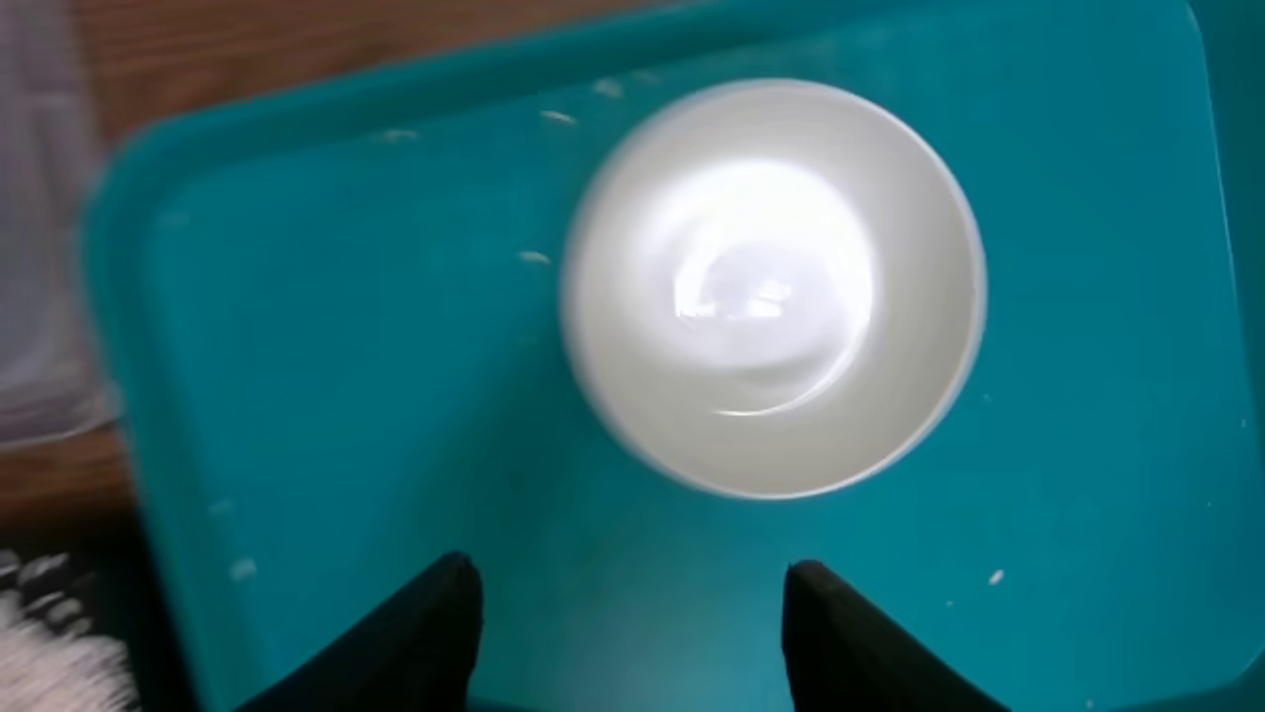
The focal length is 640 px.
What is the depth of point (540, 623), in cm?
23.3
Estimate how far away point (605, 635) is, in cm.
23.4
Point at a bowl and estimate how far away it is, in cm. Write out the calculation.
Position in the image: (775, 289)
Endpoints: (564, 288), (985, 288)
Size in pixels = 985 - 564 = 421 px
Real size ≈ 14.3 cm
Depth = focal length * real size / size in pixels = 640 * 14.3 / 421 = 21.7 cm
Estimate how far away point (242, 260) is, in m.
0.220
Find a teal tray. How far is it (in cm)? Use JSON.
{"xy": [327, 220], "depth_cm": 21.8}
